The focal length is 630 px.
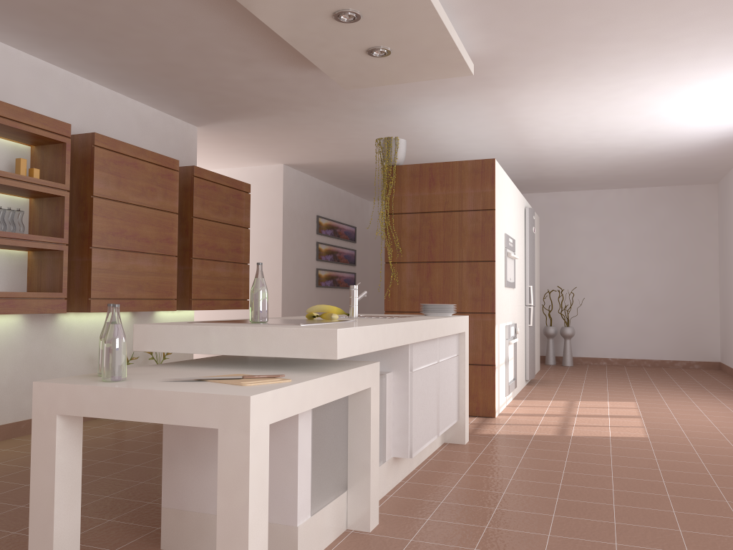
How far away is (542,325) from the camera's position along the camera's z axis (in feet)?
30.5

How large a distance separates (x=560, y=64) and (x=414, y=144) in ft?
7.76

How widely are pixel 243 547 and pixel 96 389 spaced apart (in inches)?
24.0

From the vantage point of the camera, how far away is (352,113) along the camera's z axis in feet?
17.9

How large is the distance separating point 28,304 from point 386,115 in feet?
10.5

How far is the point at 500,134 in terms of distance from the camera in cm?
611

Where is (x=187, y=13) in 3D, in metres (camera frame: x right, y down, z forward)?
(-1.01, -1.47, 3.58)

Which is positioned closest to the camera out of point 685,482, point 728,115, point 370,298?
point 685,482

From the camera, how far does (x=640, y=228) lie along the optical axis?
8897 mm

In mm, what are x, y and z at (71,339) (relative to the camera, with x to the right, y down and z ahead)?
(-2091, 460, 4505)

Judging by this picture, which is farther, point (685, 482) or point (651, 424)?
point (651, 424)

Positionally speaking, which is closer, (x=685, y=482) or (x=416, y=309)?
(x=685, y=482)

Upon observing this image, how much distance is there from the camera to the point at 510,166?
7567 millimetres

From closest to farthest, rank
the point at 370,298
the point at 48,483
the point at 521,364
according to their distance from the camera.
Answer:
the point at 48,483 → the point at 521,364 → the point at 370,298

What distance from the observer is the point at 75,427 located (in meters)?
1.91

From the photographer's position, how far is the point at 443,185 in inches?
199

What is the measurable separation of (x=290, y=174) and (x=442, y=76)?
3.81 m

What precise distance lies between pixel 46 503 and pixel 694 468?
3.15 metres

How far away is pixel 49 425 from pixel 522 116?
468cm

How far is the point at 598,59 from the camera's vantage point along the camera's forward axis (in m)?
4.22

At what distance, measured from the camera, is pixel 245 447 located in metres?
1.62

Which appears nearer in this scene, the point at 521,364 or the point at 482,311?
the point at 482,311

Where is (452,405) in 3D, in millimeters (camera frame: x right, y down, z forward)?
(516, 781, 3794)
